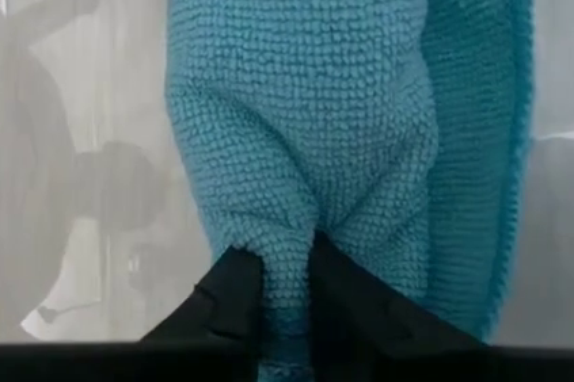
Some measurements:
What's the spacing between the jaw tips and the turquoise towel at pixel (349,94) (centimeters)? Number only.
4.4
